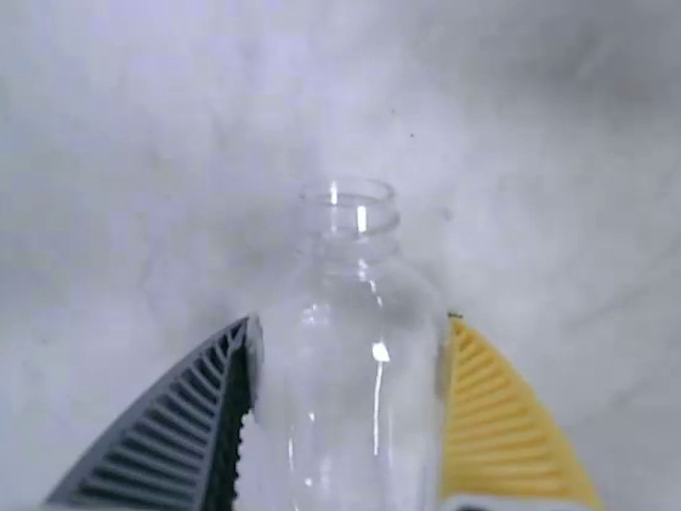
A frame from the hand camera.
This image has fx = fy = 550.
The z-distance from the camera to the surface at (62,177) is 5.0 in.
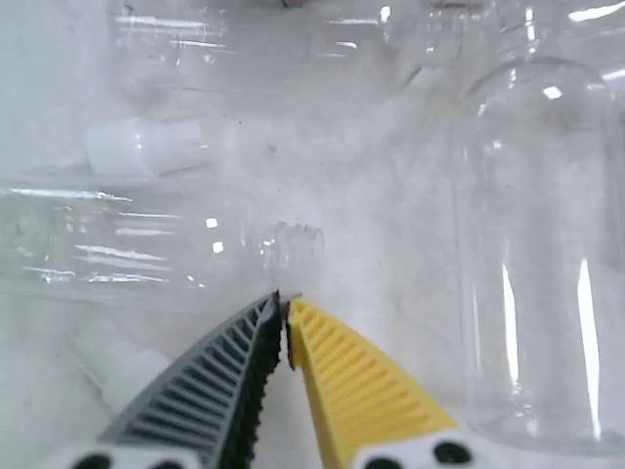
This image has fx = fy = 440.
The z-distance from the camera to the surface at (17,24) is 8.4 in.
